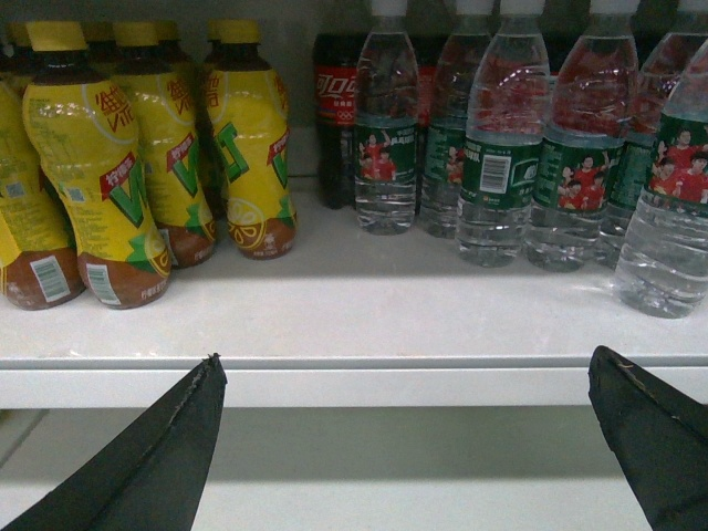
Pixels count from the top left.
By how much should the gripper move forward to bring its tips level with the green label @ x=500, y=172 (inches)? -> Approximately 11.3 inches
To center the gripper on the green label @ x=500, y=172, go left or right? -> Right
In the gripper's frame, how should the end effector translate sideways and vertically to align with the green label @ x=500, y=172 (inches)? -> Right 4.2 inches and down 1.7 inches
